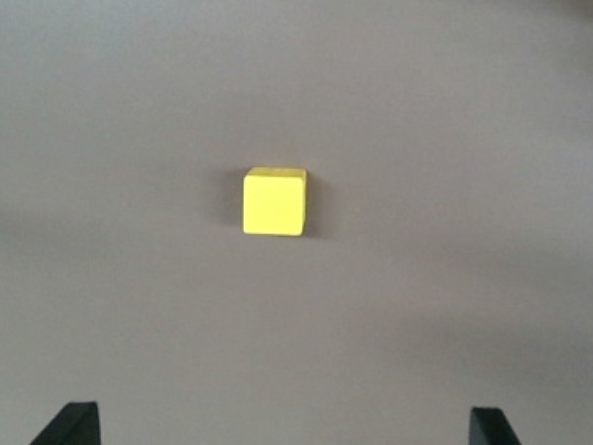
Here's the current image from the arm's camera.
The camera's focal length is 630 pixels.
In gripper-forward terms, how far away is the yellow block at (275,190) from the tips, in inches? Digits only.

14.2

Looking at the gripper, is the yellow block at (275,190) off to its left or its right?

left

